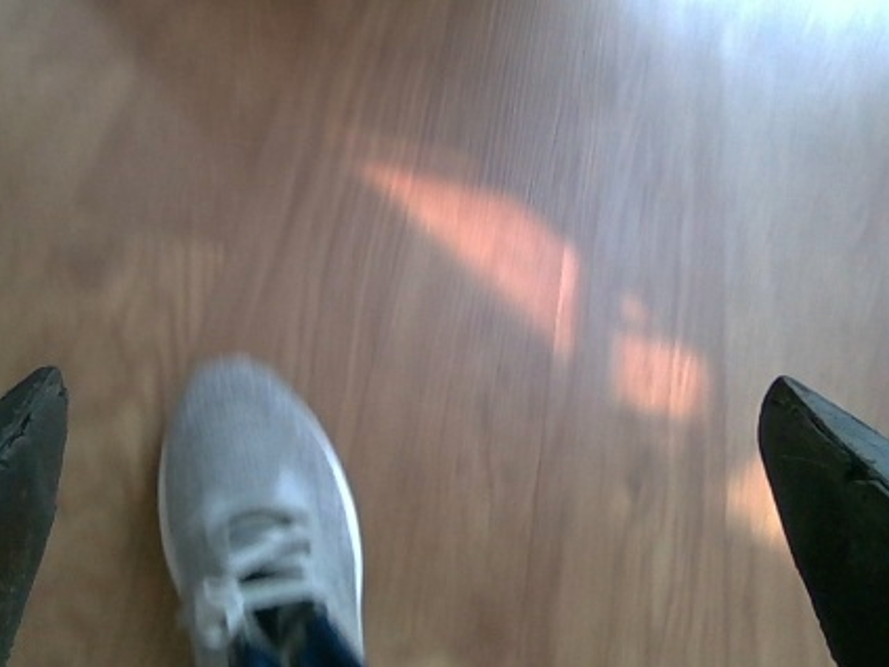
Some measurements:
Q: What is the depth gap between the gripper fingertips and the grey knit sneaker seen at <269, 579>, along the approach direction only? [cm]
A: 18.1 cm
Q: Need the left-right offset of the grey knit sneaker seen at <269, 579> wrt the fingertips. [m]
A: left 0.046 m
